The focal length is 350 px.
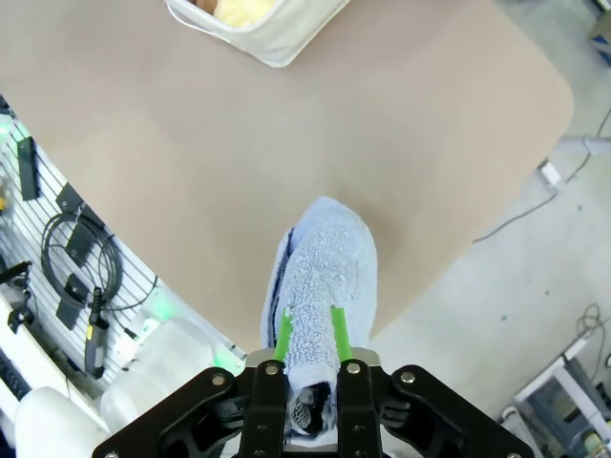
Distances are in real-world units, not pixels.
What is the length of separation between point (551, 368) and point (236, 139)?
1.837 meters

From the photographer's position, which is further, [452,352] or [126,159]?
[452,352]

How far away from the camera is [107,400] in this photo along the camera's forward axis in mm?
422

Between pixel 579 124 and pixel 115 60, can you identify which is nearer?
pixel 115 60

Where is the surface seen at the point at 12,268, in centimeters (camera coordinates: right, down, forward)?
(-62.4, 6.6, 54.3)

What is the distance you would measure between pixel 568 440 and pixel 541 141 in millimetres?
1746

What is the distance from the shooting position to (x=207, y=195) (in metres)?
0.435

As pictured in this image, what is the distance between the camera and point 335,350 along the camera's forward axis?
4.49 inches

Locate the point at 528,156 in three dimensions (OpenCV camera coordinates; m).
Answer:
(0.286, -0.104, 0.373)

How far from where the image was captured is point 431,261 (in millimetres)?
420

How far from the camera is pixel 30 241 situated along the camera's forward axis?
0.673 m

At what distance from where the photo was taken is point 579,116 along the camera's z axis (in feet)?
3.609

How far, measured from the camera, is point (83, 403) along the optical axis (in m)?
0.672

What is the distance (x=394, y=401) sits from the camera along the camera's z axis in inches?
3.73

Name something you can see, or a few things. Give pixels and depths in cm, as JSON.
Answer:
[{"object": "periwinkle cone", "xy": [319, 258], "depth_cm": 16.8}]

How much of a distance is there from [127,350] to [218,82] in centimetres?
58.6

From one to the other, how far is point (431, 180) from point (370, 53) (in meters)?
0.171

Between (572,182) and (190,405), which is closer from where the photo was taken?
(190,405)
